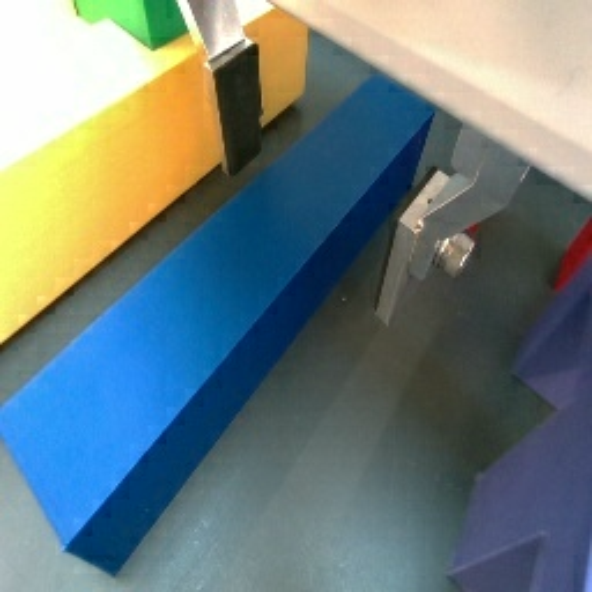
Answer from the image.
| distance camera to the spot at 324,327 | 16 cm. |
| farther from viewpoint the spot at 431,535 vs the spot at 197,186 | The spot at 197,186. |
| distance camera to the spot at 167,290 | 12 cm. |
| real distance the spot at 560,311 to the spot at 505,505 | 6 cm. |
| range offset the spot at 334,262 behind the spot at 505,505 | 5 cm. |
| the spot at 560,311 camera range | 13 cm. |
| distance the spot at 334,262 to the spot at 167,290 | 7 cm. |
